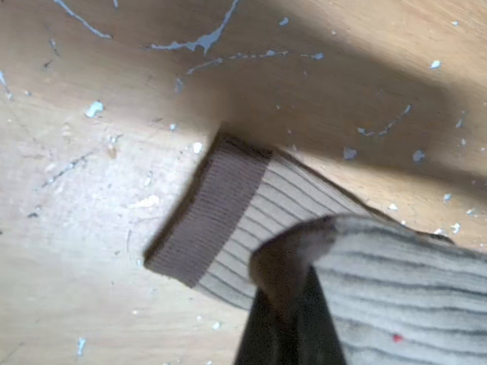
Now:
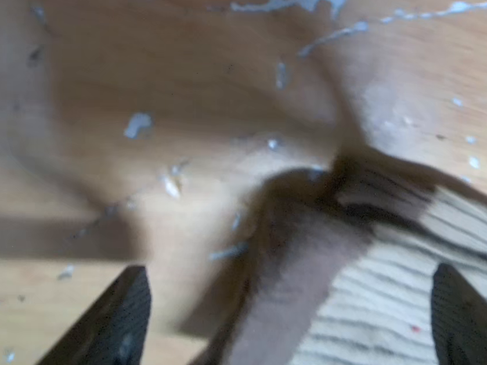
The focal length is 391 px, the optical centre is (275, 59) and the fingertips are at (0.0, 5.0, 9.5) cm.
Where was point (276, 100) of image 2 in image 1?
[174, 99]
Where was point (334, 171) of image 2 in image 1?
[210, 142]
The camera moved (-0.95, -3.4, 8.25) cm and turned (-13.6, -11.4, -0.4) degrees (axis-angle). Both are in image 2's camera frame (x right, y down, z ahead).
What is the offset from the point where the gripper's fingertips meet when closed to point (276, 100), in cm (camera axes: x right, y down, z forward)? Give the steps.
In image 1: (174, 99)
Lens distortion: small
Corrected for the turn = (174, 99) rotated by (13.6, 11.4, 0.4) degrees = (254, 5)
Parallax in y = 5 − 100 = -95 px
Pixels from centre = 5 − 59 = -54 px
Depth = (focal length × move down − pixels from centre × move ahead) ÷ parallax = (391 × (-3.4) − (-54) × 8.25) ÷ (-95) = (-1329.4 − (-445.5)) ÷ (-95) = -883.9 ÷ (-95) = 9.3 cm
Right of the camera = (x − centre x) × depth ÷ focal length = (276 − 275) × 9.3 ÷ 391 = 0.0 cm
Down from the camera = (y − centre y) × depth ÷ focal length = (100 − 59) × 9.3 ÷ 391 = 1.0 cm
From the fingertips = (right, down, depth) − fingertips = (0.0, 1.0, 9.3) − (0.0, 5.0, 9.5) = (0.0, -4.0, -0.2) cm
Would the fingertips close on that exact spot? no
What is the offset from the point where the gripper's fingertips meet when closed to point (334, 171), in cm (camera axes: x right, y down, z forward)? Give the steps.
In image 1: (210, 142)
Lens distortion: small
Corrected for the turn = (210, 142) rotated by (13.6, 11.4, 0.4) degrees = (289, 47)
Parallax in y = 47 − 171 = -124 px
Pixels from centre = 47 − 59 = -12 px
Depth = (focal length × move down − pixels from centre × move ahead) ÷ parallax = (391 × (-3.4) − (-12) × 8.25) ÷ (-124) = (-1329.4 − (-99)) ÷ (-124) = -1230.4 ÷ (-124) = 9.9 cm
Right of the camera = (x − centre x) × depth ÷ focal length = (334 − 275) × 9.9 ÷ 391 = 1.5 cm
Down from the camera = (y − centre y) × depth ÷ focal length = (171 − 59) × 9.9 ÷ 391 = 2.8 cm
From the fingertips = (right, down, depth) − fingertips = (1.5, 2.8, 9.9) − (0.0, 5.0, 9.5) = (1.5, -2.2, 0.4) cm
Would the fingertips close on that exact spot? no
